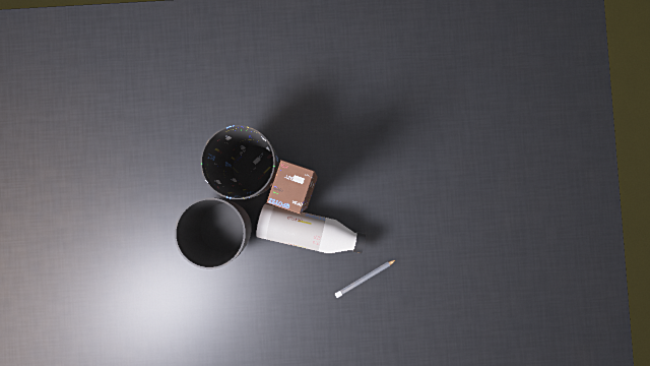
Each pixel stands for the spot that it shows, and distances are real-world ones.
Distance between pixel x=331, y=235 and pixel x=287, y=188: 13.3 cm
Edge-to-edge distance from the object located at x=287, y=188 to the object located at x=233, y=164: 1.0 cm
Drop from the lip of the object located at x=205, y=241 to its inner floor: 7.2 cm
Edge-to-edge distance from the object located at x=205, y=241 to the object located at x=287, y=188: 5.1 cm
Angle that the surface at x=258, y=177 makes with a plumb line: 90°
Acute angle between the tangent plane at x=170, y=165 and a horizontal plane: 0°
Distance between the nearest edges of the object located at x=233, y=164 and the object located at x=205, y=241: 1.0 cm
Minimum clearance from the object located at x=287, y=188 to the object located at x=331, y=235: 0.6 cm
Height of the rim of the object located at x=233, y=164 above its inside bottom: 11.0 cm
